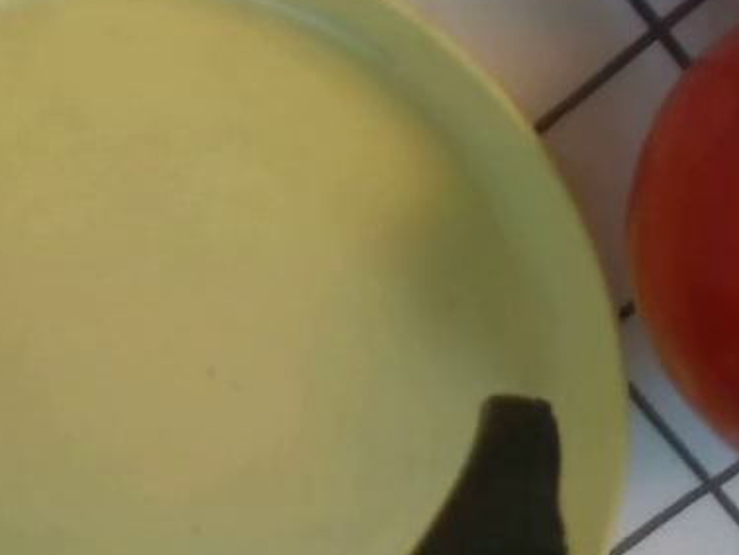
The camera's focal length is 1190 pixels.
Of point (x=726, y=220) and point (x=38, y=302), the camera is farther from point (x=38, y=302).
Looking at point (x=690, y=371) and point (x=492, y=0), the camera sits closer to point (x=690, y=371).
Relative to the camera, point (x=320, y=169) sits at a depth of 22.8 centimetres.
